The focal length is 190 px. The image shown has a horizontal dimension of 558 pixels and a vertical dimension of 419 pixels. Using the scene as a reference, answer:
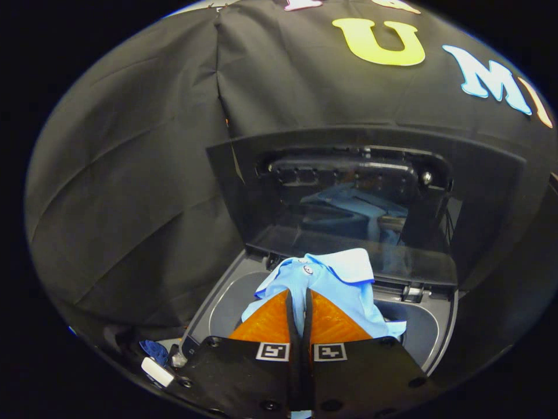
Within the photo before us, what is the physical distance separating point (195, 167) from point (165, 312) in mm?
759

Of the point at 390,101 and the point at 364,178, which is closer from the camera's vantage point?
the point at 364,178

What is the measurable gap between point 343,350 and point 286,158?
0.204 metres

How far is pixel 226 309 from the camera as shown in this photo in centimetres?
28.3

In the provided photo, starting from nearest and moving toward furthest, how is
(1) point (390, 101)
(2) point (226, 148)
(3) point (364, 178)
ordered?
(3) point (364, 178) → (2) point (226, 148) → (1) point (390, 101)

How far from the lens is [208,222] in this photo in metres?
0.739

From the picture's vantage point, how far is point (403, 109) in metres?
0.450

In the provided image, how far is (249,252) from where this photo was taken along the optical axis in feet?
1.213

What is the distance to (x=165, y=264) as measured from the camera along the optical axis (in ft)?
2.106

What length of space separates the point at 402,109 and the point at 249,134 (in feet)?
1.836

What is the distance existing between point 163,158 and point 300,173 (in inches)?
22.47

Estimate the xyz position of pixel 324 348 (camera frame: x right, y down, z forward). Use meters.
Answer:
(0.017, 0.070, 0.060)

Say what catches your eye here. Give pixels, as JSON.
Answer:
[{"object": "black cloth wall", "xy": [130, 174]}, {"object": "small white block", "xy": [157, 371]}, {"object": "light blue shirt", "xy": [328, 285]}, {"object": "washing machine lid", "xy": [485, 192]}]

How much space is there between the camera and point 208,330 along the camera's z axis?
9.52 inches

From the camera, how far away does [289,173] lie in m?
0.218

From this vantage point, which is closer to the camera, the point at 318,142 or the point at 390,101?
the point at 318,142

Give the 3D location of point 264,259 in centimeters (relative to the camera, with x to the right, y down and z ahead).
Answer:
(-3.0, 10.6, 34.6)

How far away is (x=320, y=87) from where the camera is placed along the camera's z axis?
51.7 centimetres
